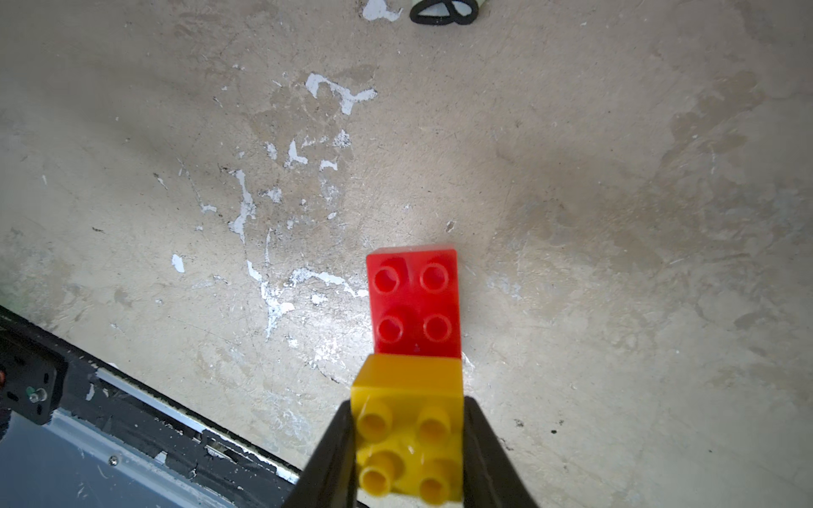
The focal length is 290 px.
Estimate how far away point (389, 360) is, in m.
0.093
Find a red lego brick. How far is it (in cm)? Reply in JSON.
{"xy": [410, 274], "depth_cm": 10.0}
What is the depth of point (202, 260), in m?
0.266
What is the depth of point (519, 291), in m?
0.227
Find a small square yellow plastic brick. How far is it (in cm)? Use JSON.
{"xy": [407, 390], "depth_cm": 7.9}
